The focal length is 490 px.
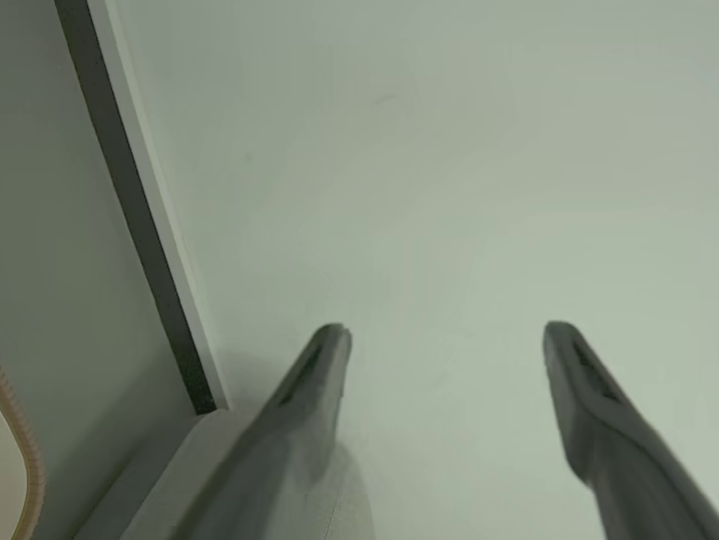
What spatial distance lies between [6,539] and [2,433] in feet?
0.271

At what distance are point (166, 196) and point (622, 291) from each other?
0.627 meters

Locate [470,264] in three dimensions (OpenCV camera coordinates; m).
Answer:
(0.151, -0.008, 0.652)

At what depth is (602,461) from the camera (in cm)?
7.3

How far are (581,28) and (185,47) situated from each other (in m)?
0.438

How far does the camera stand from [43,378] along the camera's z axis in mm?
615

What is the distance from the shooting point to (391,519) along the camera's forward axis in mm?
982

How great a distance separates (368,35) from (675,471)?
560 millimetres

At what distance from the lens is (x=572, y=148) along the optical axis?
54.8 cm

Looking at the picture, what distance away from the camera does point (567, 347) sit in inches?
3.57

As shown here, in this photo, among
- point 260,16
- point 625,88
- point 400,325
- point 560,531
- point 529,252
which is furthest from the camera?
point 560,531

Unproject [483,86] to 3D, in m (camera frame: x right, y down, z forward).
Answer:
(0.139, -0.204, 0.541)

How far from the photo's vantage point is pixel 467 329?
708 millimetres

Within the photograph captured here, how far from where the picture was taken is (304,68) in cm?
57.9

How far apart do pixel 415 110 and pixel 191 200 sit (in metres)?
0.329

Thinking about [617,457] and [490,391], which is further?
[490,391]

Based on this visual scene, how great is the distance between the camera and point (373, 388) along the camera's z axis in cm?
80.7

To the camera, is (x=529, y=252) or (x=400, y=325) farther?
(x=400, y=325)

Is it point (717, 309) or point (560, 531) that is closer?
point (717, 309)

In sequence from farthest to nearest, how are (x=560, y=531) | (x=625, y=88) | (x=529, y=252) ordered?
(x=560, y=531)
(x=529, y=252)
(x=625, y=88)

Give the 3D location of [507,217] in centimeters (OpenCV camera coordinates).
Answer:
(18.9, -6.8, 60.8)

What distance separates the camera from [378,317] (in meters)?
0.732

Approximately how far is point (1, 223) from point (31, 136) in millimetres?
104
